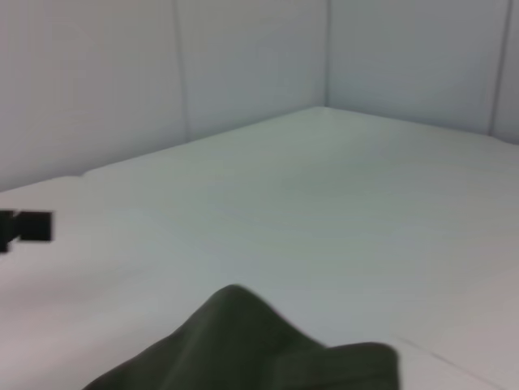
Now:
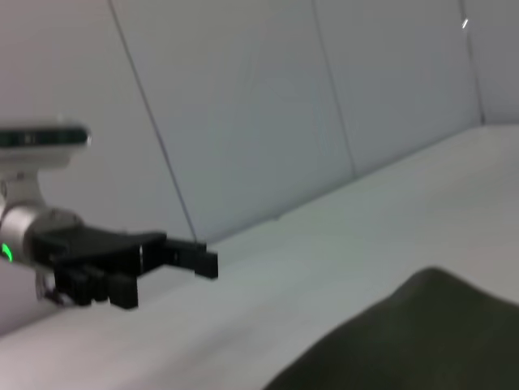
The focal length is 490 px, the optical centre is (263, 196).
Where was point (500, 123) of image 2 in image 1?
[342, 109]
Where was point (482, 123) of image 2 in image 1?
[326, 104]
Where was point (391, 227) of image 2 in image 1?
[216, 212]
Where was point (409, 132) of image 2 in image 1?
[253, 99]
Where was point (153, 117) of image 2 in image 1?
out of view
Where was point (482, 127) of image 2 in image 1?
[325, 107]
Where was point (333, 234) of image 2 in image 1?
[146, 209]
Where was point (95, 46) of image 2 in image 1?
out of view
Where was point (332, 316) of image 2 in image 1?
[117, 337]
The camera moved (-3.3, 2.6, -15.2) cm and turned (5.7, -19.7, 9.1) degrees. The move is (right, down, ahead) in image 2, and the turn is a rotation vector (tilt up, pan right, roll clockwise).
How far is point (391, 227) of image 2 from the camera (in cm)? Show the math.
In image 1: (216, 212)
Lens distortion: small
Without the rotation = (216, 212) rotated by (-5.7, 19.7, -9.1) degrees = (394, 256)
Disparity in y = 256 - 227 = 29 px
Pixels from centre = 256 - 196 = 60 px
Depth = (focal length · move down - pixels from centre · move ahead) / disparity = (490 · 2.6 - 60 · (-15.2)) / 29 = (1274 - (-912)) / 29 = 2186 / 29 = 75.4 cm
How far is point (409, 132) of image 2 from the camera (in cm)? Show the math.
In image 1: (253, 99)
Lens distortion: small
Without the rotation = (253, 99) rotated by (-5.7, 19.7, -9.1) degrees = (413, 135)
Disparity in x = 413 - 409 = 4 px, too small to triangulate
Depth ≈ 113.2 cm
